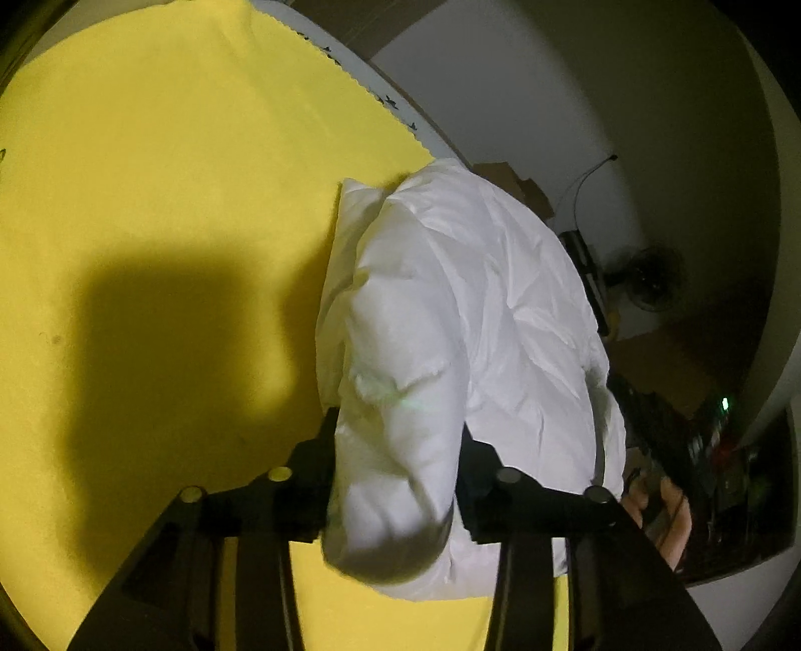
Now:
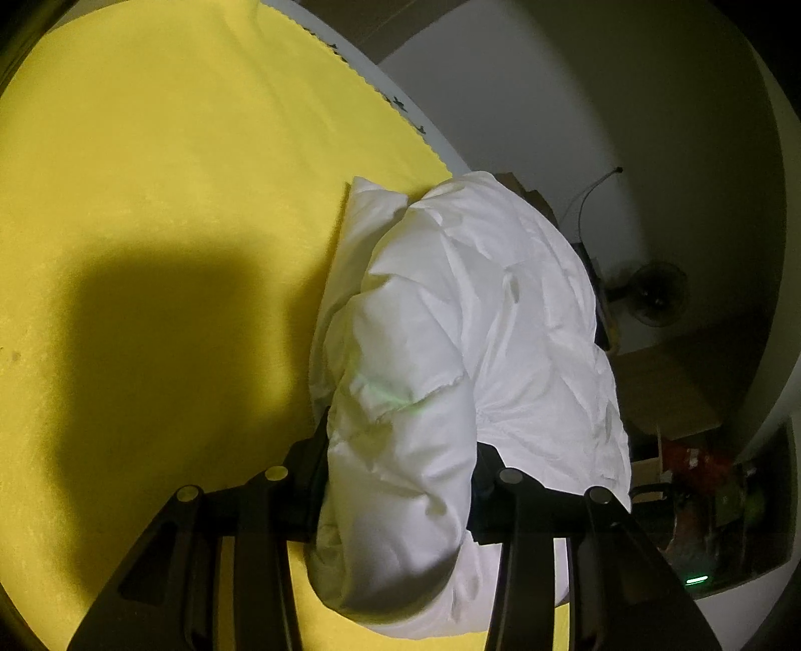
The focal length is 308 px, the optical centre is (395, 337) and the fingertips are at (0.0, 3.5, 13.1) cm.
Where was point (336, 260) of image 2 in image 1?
[332, 258]
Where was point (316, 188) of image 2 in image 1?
[313, 191]
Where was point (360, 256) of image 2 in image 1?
[349, 251]
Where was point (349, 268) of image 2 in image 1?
[341, 263]
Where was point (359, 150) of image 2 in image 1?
[352, 152]
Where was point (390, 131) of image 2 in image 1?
[382, 131]
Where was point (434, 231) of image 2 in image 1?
[412, 222]
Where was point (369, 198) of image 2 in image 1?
[357, 196]
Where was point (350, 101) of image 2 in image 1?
[343, 104]
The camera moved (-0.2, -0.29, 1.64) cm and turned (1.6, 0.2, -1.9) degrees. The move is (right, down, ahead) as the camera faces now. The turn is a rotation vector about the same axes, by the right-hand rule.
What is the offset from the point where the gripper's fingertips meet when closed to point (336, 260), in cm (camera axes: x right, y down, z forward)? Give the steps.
In image 1: (332, 258)
Lens distortion: small
With the camera's turn undone = (332, 258) rotated by (-1.6, -0.2, 1.9) degrees = (334, 265)
Parallax in y = 265 - 260 = 5 px, too small to triangulate
Depth by eye: about 14.5 cm
Right of the camera: about -2.9 cm
Down from the camera: about -3.8 cm
Offset = (right, down, depth) - fingertips = (-2.9, -3.8, 14.5) - (0.0, 3.5, 13.1) = (-2.9, -7.3, 1.4) cm
Would the fingertips close on that exact spot? no
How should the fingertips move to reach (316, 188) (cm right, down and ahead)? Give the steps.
In image 1: (313, 191)
Lens distortion: too large to triangulate
Depth by eye: about 15.7 cm
Right of the camera: about -4.5 cm
Down from the camera: about -8.5 cm
Offset = (right, down, depth) - fingertips = (-4.5, -8.5, 15.7) - (0.0, 3.5, 13.1) = (-4.5, -12.0, 2.6) cm
Would the fingertips close on that exact spot? no
